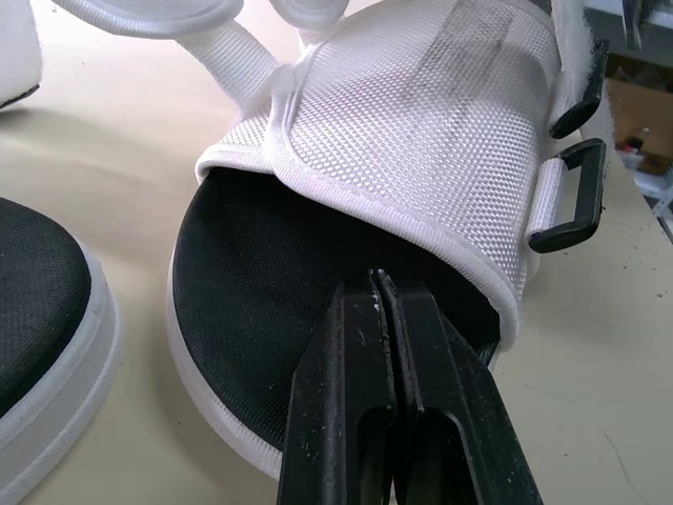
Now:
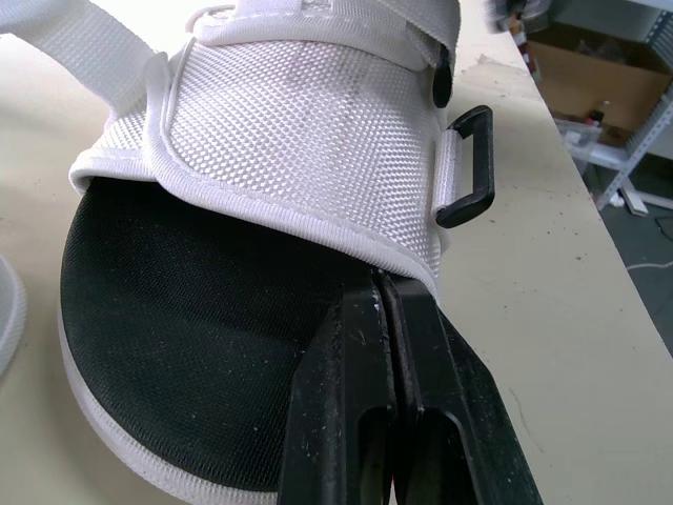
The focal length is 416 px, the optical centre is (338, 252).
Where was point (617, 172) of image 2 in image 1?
[657, 200]
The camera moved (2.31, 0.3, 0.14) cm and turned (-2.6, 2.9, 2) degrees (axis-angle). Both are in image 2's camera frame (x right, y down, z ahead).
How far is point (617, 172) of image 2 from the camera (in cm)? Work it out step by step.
Match in image 1: (657, 200)
Lens distortion: small
With the camera's turn undone = (657, 200) rotated by (2.6, -2.9, -2) degrees = (625, 172)
Disparity in x = 625 - 617 = 8 px, too small to triangulate
Depth by eye: about 106.1 cm
